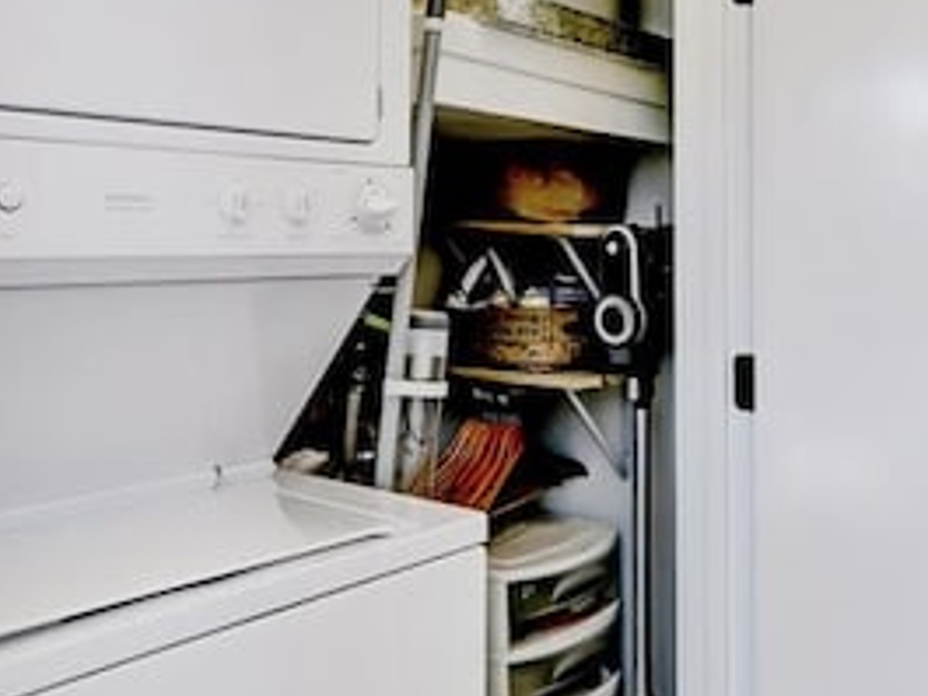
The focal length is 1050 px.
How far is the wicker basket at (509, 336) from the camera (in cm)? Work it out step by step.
Endpoints: (452, 333), (583, 339)
Actual size ≈ 27.0 cm
Size in the image = √((583 - 452)² + (339 - 333)²) = 131 px
Distance = focal length × actual size / size in the image = 1050 × 27.0 / 131 = 216.4 cm
